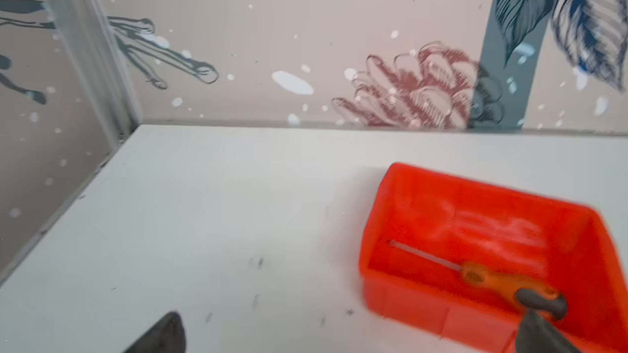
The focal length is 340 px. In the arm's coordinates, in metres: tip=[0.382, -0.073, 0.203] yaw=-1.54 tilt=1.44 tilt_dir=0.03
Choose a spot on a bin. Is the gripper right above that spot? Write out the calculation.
Bin: pixel (435, 313)
Where the gripper would land: below the picture
Offset right in the picture ≈ 0.072 m
Offset up in the picture ≈ 0.091 m
Picture right, in the arm's axes = (cos(yaw), sin(yaw)) = (cos(-1.54), sin(-1.54)) = (0.031, -1.000)
Picture up, in the arm's axes = (-sin(yaw), cos(yaw)) = (1.000, 0.031)
Move = offset right × picture right + offset up × picture up = 0.072 × (0.031, -1.000) + 0.091 × (1.000, 0.031) = (0.093, -0.069) m
New position = tip + move = (0.382, -0.073) + (0.093, -0.069) = (0.475, -0.142) m
Length of the move = √(0.093² + (-0.069)²) = 0.116 m
Lined up (within 0.02 m)? 0.116 ≥ 0.02, so no
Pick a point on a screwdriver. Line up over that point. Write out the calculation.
Screwdriver: pixel (492, 279)
Where the gripper would land: below the picture
Offset right in the picture ≈ 0.134 m
Offset up in the picture ≈ 0.129 m
Picture right, in the arm's axes = (cos(yaw), sin(yaw)) = (cos(-1.54), sin(-1.54)) = (0.031, -1.000)
Picture up, in the arm's axes = (-sin(yaw), cos(yaw)) = (1.000, 0.031)
Move = offset right × picture right + offset up × picture up = 0.134 × (0.031, -1.000) + 0.129 × (1.000, 0.031) = (0.133, -0.130) m
New position = tip + move = (0.382, -0.073) + (0.133, -0.130) = (0.515, -0.203) m
Length of the move = √(0.133² + (-0.130)²) = 0.186 m
Lined up before moving (within 0.02 m)? 0.186 ≥ 0.02, so no
